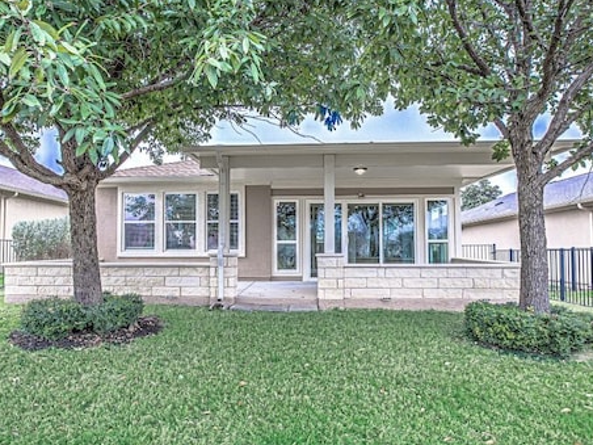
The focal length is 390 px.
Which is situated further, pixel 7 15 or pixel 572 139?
pixel 572 139

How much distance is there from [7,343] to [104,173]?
8.29 ft

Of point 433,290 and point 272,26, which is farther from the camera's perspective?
point 433,290

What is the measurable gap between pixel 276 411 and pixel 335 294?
13.8 feet

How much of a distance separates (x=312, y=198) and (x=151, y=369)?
7.82m

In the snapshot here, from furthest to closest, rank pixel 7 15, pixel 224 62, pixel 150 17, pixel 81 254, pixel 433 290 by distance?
pixel 433 290 → pixel 81 254 → pixel 150 17 → pixel 224 62 → pixel 7 15

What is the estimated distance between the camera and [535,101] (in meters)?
5.27

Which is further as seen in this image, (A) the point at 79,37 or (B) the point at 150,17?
(B) the point at 150,17

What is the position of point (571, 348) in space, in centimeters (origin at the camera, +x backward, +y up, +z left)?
(-472, -151, -325)

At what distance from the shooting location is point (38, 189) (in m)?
15.9

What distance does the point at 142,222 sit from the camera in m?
11.2

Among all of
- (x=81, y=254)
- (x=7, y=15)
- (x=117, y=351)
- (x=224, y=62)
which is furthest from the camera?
(x=81, y=254)

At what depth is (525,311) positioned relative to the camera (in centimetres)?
511

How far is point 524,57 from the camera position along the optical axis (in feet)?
18.2

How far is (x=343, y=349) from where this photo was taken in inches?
188

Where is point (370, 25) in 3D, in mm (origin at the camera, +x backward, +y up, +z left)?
(-4018, 1950, -724)

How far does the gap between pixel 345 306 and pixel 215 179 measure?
18.5 ft

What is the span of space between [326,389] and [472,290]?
15.8 feet

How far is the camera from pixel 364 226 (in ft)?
37.8

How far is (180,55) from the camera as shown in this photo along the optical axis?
4.43 metres

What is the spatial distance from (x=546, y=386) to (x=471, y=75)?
13.7 ft

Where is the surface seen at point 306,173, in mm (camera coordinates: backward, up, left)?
(-9764, 1192, -219)

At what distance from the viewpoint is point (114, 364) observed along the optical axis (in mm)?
4109
